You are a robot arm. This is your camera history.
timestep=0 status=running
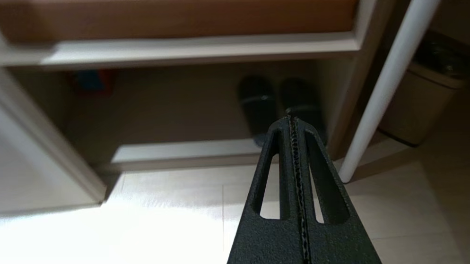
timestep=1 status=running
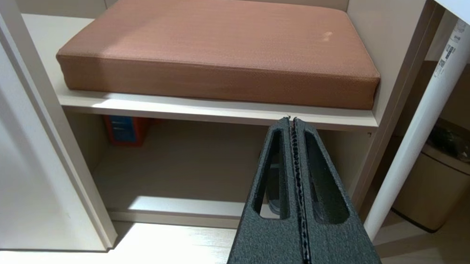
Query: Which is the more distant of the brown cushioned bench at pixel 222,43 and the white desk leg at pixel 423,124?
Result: The brown cushioned bench.
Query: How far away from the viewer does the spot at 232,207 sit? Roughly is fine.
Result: 90 centimetres.
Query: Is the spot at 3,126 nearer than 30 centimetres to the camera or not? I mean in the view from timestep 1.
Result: No.
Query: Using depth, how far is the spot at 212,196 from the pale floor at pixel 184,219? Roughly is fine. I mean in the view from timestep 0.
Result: 10 centimetres.
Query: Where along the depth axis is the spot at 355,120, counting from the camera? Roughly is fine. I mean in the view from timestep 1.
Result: 64 centimetres.
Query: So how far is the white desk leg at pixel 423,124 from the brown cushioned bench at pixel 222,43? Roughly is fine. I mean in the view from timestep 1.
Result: 45 centimetres.
